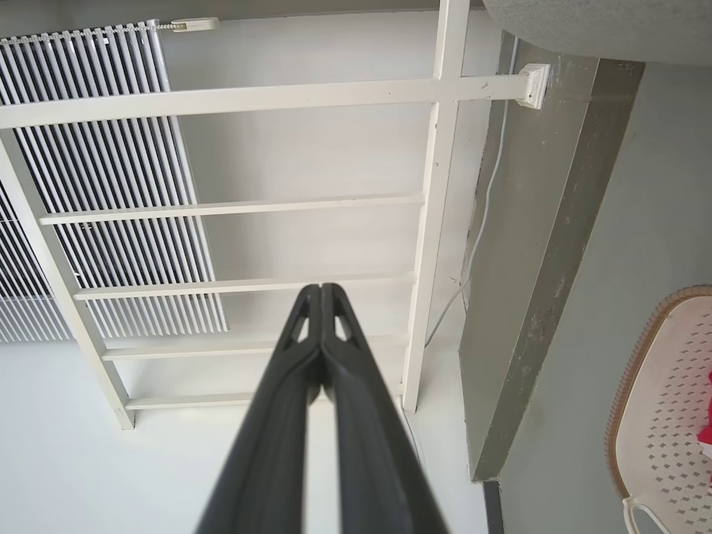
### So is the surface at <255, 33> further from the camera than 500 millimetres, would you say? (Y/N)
Y

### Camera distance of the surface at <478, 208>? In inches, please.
I'd say 38.9 inches.

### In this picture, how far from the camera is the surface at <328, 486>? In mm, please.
The depth is 1015 millimetres.

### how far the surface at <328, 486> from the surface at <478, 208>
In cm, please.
86.1 centimetres or so.

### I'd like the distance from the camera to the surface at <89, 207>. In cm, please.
It's about 76.4 centimetres away.

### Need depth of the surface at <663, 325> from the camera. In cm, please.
Roughly 39.4 centimetres from the viewpoint.

